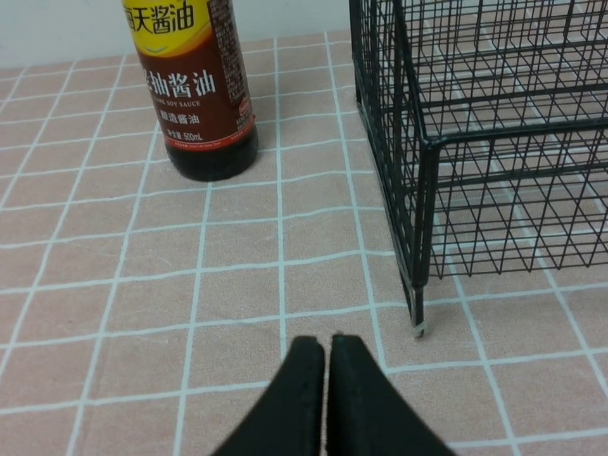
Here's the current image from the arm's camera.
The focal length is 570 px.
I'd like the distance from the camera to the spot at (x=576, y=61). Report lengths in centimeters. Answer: 47.6 cm
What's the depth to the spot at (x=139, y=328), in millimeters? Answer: 313 mm
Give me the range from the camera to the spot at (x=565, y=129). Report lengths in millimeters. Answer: 204 mm
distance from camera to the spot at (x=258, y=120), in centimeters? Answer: 45.6 cm
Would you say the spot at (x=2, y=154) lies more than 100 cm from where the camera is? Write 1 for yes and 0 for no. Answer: 0
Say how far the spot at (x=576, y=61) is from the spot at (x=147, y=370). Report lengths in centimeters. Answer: 41.4 cm
